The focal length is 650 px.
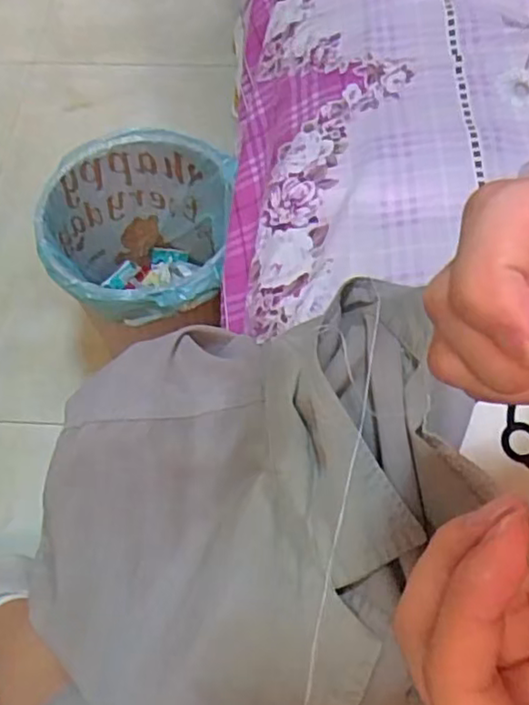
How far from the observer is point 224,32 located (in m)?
1.29

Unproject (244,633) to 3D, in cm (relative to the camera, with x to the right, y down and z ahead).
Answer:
(-0.9, 13.4, 30.4)

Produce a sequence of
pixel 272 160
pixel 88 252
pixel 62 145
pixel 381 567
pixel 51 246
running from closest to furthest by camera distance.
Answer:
pixel 381 567 → pixel 272 160 → pixel 51 246 → pixel 88 252 → pixel 62 145

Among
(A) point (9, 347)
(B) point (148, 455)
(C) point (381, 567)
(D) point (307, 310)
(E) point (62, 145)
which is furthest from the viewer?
(E) point (62, 145)

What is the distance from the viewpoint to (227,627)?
30.6 centimetres

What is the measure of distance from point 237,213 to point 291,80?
5.65 inches

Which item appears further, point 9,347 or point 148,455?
point 9,347

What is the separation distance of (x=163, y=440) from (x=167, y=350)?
0.05m

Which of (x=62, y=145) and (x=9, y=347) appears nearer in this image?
(x=9, y=347)

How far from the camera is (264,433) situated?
1.152 feet

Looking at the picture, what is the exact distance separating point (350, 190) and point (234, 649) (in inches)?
16.07

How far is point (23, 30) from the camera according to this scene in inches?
49.90

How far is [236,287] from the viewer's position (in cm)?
66.6

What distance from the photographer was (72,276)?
0.74 meters

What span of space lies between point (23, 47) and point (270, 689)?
1.31 m

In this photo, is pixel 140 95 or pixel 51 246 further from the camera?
pixel 140 95

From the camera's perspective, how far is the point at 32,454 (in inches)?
35.93

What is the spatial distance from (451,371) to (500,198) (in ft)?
0.18

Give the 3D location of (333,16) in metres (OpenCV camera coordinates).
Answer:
(0.072, -0.352, 0.698)

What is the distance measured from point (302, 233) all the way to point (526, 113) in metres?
0.25

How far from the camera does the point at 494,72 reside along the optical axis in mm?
640

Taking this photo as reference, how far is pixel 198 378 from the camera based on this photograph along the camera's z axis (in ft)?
1.19

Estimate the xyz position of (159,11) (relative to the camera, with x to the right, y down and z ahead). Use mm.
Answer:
(-213, -690, 1338)
